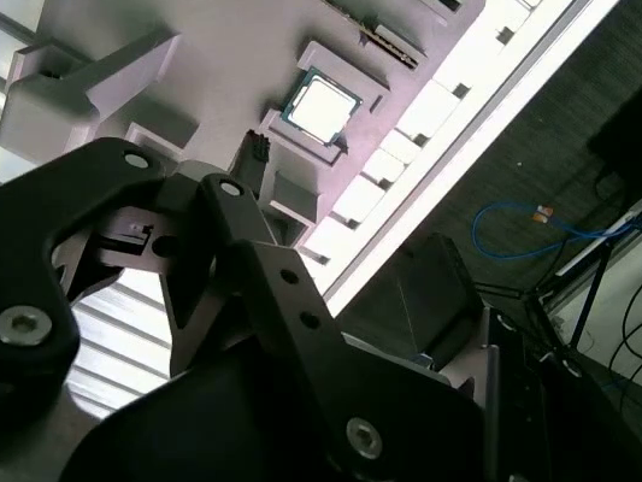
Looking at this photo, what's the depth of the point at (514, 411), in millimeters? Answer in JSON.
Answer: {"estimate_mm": 87}
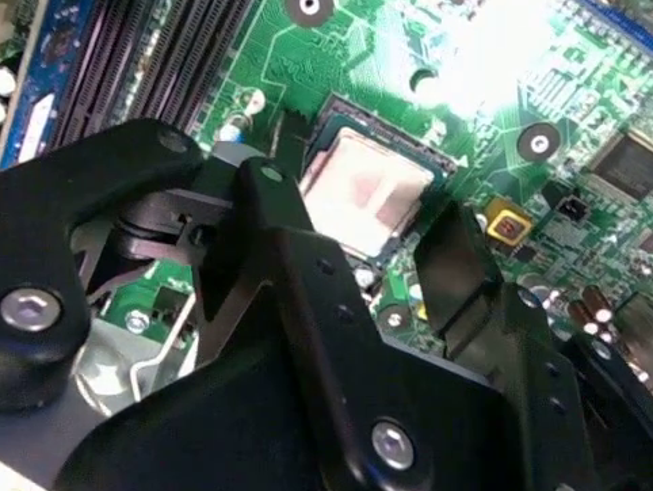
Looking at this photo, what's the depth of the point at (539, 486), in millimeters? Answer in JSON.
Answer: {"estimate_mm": 72}
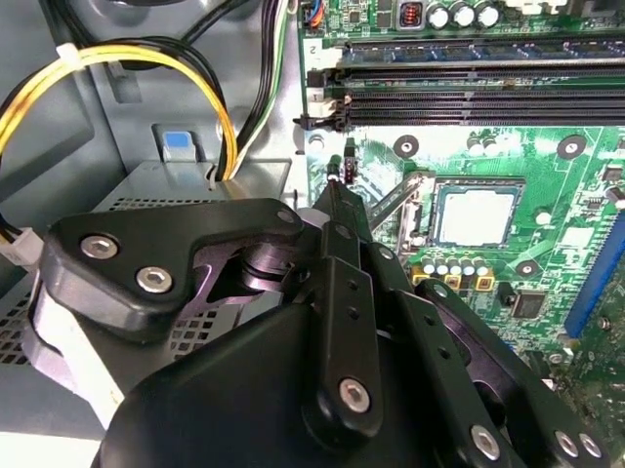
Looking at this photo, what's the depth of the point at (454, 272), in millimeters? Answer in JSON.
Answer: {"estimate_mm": 221}
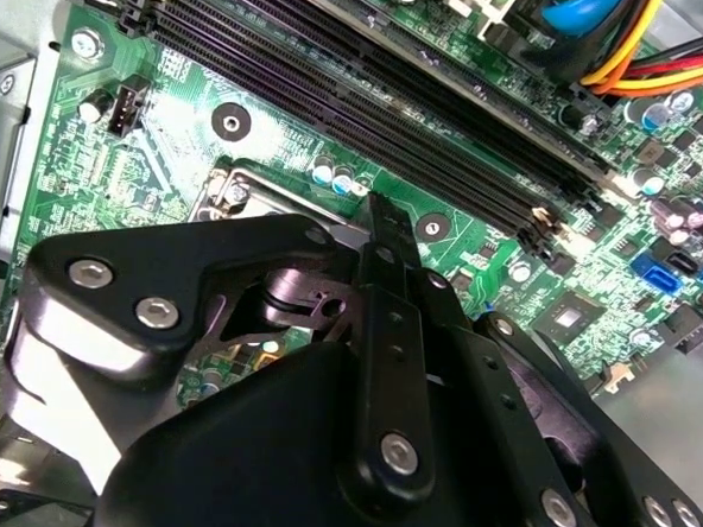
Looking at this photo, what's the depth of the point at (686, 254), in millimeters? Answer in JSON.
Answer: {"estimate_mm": 166}
